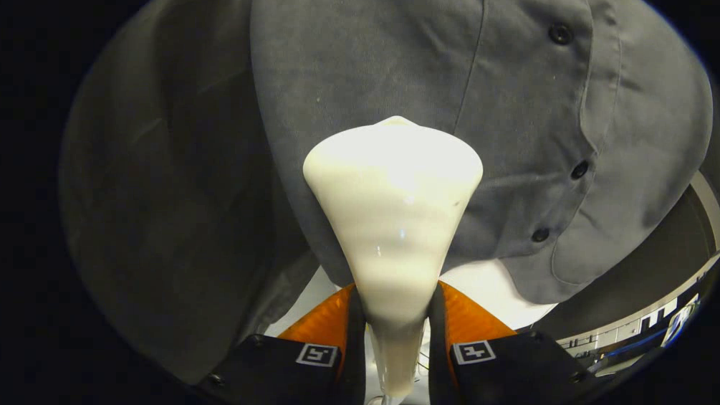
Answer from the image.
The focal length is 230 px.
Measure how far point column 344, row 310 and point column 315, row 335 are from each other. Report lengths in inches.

I get 1.1 in.

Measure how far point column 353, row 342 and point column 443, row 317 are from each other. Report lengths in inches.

I get 1.8 in.

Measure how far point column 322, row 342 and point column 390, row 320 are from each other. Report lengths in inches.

I get 1.9 in.

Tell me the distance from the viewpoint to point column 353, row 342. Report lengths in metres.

0.080 m.

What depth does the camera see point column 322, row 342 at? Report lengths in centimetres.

About 8.0 cm.

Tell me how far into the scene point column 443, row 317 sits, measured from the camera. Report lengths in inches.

The camera is 3.7 in from point column 443, row 317.

